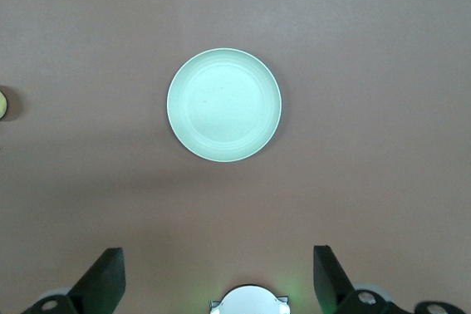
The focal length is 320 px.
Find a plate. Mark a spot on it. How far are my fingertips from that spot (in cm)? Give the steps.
Where the fingertips would meet: pixel (219, 252), depth ≈ 16.4 cm
Plate: pixel (224, 95), depth ≈ 64.9 cm
Ahead = object depth − fingertip depth = 64.9 − 16.4 = 48.5 cm
Right of the fingertips ≈ -2.1 cm
Down from the fingertips ≈ -13.8 cm
Straight-line distance = √(ahead² + right² + down²) = √(48.5² + (-2.1)² + (-13.8)²) = 50.5 cm
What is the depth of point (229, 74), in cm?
63.9
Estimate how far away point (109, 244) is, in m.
0.718
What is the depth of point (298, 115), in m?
0.662
